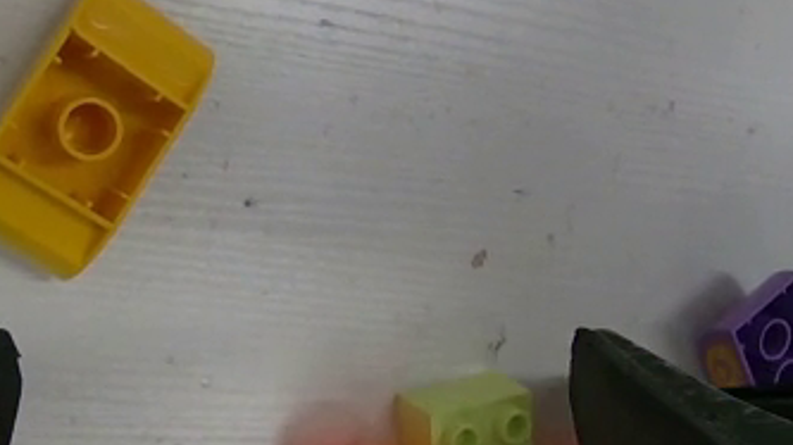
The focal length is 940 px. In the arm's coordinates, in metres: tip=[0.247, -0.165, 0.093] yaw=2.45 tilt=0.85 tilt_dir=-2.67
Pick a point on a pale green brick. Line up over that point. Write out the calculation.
Pale green brick: pixel (467, 427)
Where the gripper would land: (159, 277)
Error right in the picture ≈ 0.076 m
Error up in the picture ≈ -0.043 m
Picture right, in the arm's axes = (cos(yaw), sin(yaw)) = (cos(2.45), sin(2.45)) = (-0.770, 0.638)
Picture up, in the arm's axes = (-sin(yaw), cos(yaw)) = (-0.638, -0.770)
Move = error right · picture right + error up · picture up = 0.076 · (-0.770, 0.638) + (-0.043) · (-0.638, -0.770) = (-0.031, 0.082) m
Goal = tip + move = (0.247, -0.165) + (-0.031, 0.082) = (0.216, -0.083) m
Distance to move = √((-0.031)² + 0.082²) = 0.088 m
Lined up before moving (within 0.02 m)? 0.088 ≥ 0.02, so no
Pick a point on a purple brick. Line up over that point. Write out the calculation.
Purple brick: pixel (763, 343)
Where the gripper would land: (159, 277)
Error right in the picture ≈ 0.184 m
Error up in the picture ≈ -0.032 m
Picture right, in the arm's axes = (cos(yaw), sin(yaw)) = (cos(2.45), sin(2.45)) = (-0.770, 0.638)
Picture up, in the arm's axes = (-sin(yaw), cos(yaw)) = (-0.638, -0.770)
Move = error right · picture right + error up · picture up = 0.184 · (-0.770, 0.638) + (-0.032) · (-0.638, -0.770) = (-0.121, 0.142) m
Goal = tip + move = (0.247, -0.165) + (-0.121, 0.142) = (0.126, -0.023) m
Distance to move = √((-0.121)² + 0.142²) = 0.187 m
Lined up before moving (within 0.02 m)? 0.187 ≥ 0.02, so no
